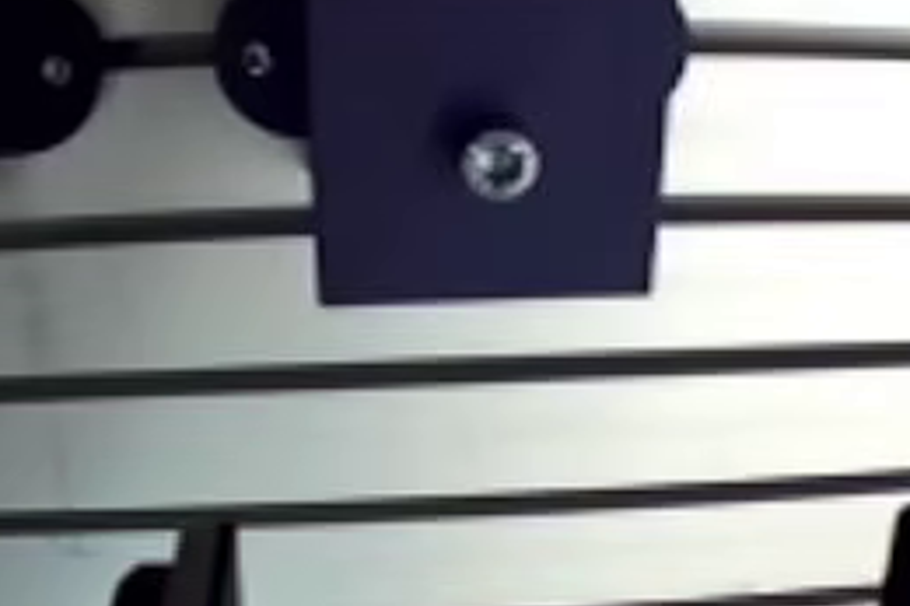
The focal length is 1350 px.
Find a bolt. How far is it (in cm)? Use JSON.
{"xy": [498, 155], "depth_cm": 27.2}
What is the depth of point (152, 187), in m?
0.352
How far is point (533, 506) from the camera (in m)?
0.418
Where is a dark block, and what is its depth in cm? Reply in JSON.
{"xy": [491, 1], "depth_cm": 25.7}
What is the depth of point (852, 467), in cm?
41.1
